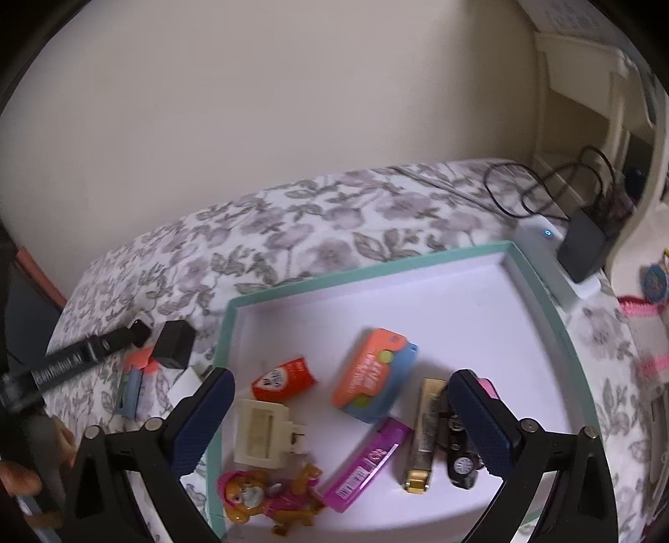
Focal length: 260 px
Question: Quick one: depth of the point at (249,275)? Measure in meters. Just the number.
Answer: 0.305

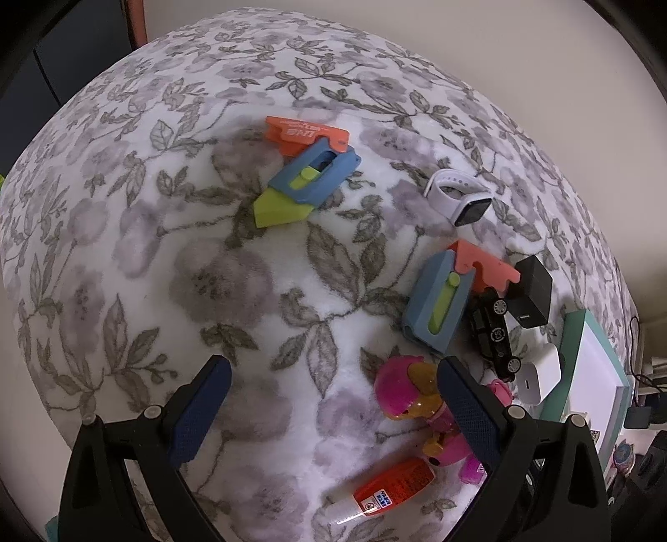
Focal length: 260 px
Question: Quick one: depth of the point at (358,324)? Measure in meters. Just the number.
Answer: 0.161

